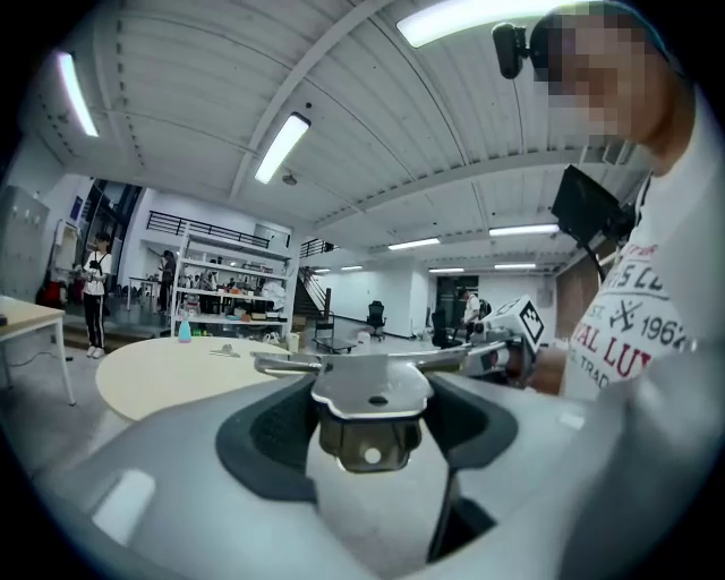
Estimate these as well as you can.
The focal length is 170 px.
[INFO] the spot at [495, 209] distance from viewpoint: 2118 mm
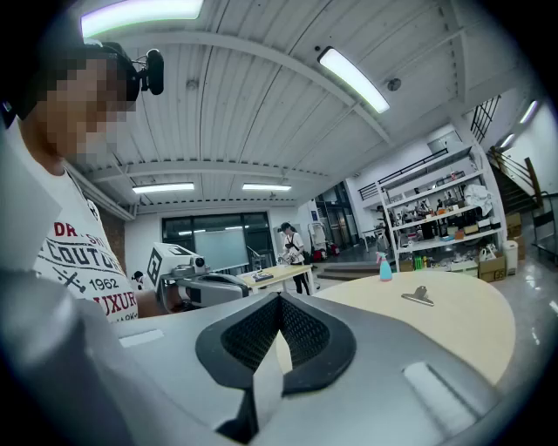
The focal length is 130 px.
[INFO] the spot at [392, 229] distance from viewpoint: 1794 mm
